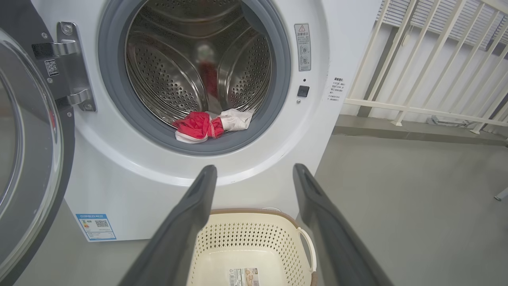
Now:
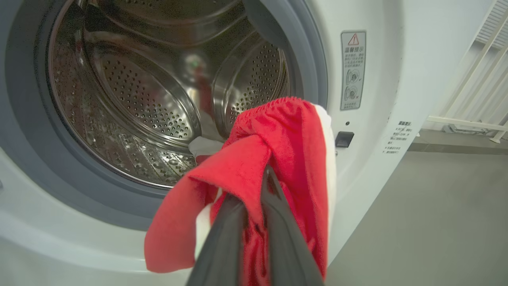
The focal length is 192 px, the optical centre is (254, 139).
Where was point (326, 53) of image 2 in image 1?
[286, 35]
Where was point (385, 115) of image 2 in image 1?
[325, 73]
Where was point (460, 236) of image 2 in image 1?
[426, 201]
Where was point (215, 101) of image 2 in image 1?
[219, 81]
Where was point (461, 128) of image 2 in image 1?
[440, 118]
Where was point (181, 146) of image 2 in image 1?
hidden
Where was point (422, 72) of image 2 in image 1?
[343, 46]
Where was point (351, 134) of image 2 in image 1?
[308, 87]
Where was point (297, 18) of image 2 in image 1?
[269, 16]
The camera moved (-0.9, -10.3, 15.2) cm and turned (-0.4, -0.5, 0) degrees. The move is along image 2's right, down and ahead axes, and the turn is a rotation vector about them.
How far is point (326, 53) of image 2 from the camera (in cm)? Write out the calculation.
In image 1: (286, 35)
Lens distortion: small
Without the rotation = (286, 35) rotated by (0.4, 0.5, 0) degrees = (288, 33)
Shift in x = 288 - 326 = -38 px
Pixels from centre = 288 - 254 = 34 px
Depth = (focal length * move right - pixels from centre * move ahead) / shift = (192 * (-0.9) - 34 * 15.2) / (-38) = (-172.8 - 516.8) / (-38) = -689.6 / (-38) = 18.1 cm
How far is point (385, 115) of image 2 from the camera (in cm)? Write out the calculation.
In image 1: (325, 73)
Lens distortion: small
Without the rotation = (325, 73) rotated by (0.4, 0.5, 0) degrees = (327, 71)
Shift in x = 327 - 385 = -58 px
Pixels from centre = 327 - 254 = 73 px
Depth = (focal length * move right - pixels from centre * move ahead) / shift = (192 * (-0.9) - 73 * 15.2) / (-58) = (-172.8 - 1109.6) / (-58) = -1282.4 / (-58) = 22.1 cm
